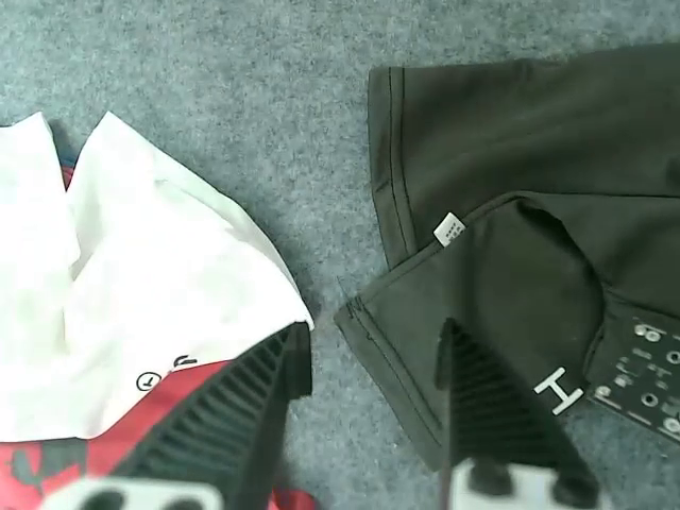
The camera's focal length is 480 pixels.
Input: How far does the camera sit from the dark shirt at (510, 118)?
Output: 25.8 cm.
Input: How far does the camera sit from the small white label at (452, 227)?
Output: 25.9 cm.
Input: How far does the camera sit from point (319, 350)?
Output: 26.5 cm.
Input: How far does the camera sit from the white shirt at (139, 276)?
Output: 22.6 cm.
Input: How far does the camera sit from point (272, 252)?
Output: 24.7 cm.
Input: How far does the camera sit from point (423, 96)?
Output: 26.0 cm.
